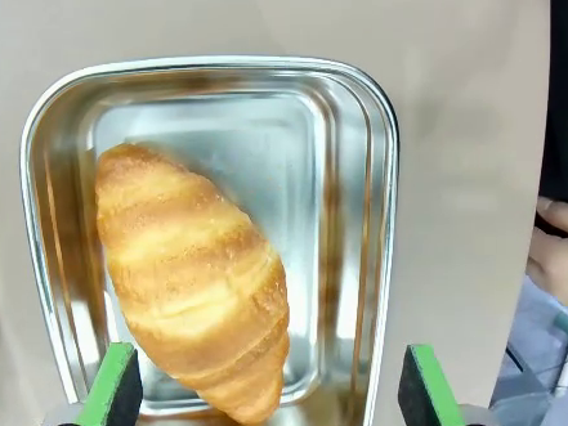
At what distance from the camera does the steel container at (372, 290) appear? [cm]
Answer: about 18.3 centimetres
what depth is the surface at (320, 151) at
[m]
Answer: about 0.204 metres
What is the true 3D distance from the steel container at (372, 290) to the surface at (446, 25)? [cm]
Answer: about 13.1 centimetres
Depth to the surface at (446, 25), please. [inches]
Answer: about 8.1 inches
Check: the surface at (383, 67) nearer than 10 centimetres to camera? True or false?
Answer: false
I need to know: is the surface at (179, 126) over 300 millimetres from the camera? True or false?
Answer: false
